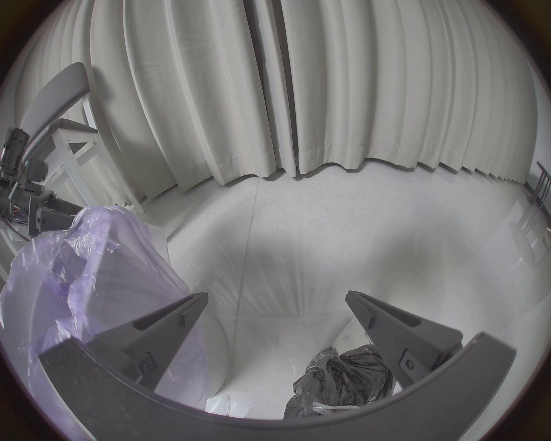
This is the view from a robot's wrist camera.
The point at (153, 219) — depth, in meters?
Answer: ~0.505 m
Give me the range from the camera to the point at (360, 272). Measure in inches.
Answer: ~10.1 in
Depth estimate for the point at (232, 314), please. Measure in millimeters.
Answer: ~239 mm
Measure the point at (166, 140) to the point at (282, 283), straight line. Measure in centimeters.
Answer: ~61.9 cm
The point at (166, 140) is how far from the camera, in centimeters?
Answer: ~43.7 cm
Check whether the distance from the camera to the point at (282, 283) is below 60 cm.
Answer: yep
